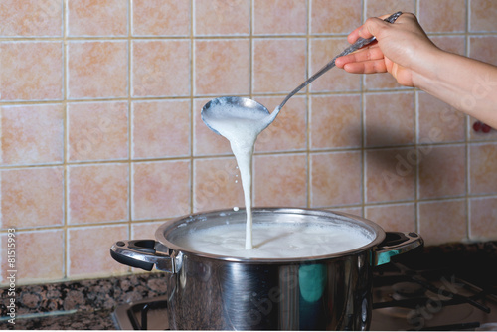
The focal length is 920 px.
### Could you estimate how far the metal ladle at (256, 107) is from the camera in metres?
1.22

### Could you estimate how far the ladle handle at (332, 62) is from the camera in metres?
1.15

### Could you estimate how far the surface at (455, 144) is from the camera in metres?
1.46

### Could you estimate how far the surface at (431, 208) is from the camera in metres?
1.46

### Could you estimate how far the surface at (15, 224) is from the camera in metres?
1.25

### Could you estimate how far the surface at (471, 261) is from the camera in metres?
1.47

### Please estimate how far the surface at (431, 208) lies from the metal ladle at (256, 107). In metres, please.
0.39

